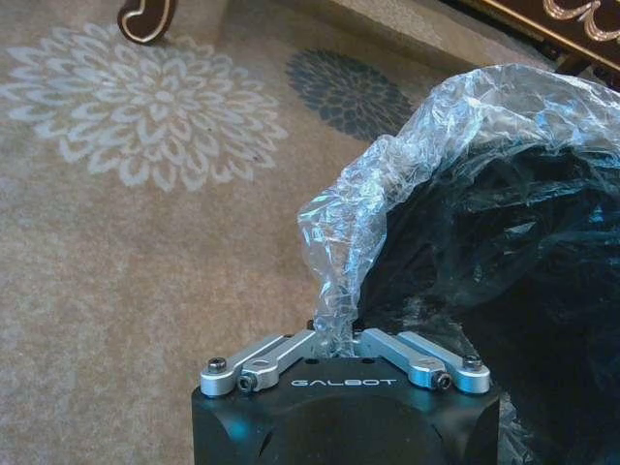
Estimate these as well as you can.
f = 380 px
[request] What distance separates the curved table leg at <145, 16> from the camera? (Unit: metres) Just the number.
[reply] 0.708
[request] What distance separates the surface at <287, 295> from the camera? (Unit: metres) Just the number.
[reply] 0.539
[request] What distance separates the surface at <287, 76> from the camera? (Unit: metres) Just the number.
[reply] 0.885
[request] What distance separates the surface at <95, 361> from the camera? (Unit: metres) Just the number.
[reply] 0.401
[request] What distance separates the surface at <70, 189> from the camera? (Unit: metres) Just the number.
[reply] 0.506
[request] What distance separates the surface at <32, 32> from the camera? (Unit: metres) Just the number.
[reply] 0.647
